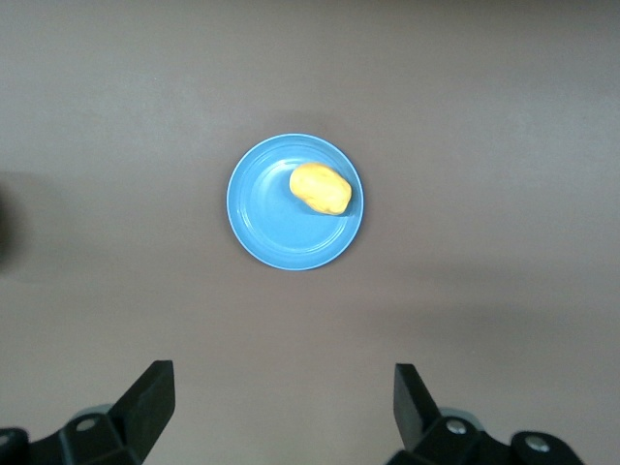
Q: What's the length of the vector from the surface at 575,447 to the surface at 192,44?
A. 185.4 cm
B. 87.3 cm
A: B
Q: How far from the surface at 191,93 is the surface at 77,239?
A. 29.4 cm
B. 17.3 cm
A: A
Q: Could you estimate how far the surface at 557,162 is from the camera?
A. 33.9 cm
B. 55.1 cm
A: B
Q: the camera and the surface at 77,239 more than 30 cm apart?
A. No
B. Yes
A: B
